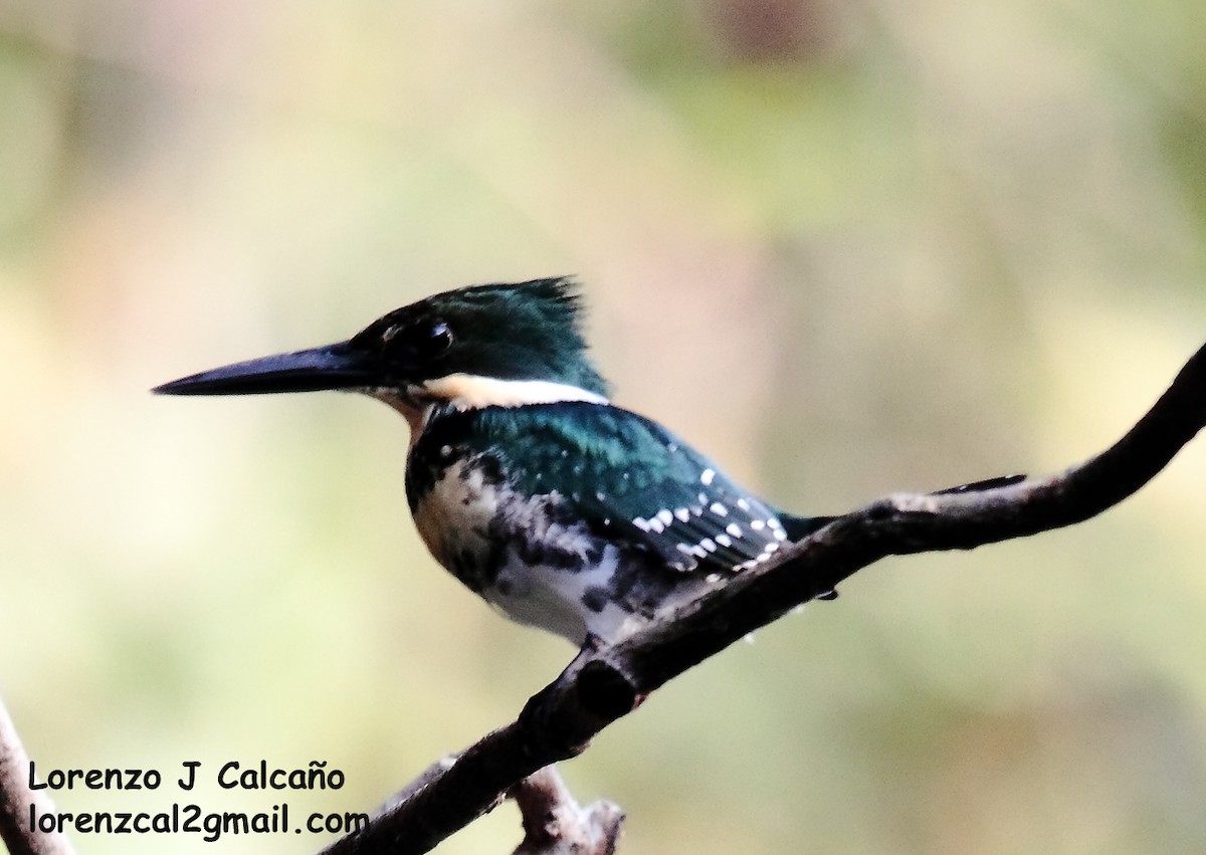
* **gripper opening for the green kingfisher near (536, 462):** 6.2 cm.
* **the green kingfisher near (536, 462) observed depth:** 41.8 cm.
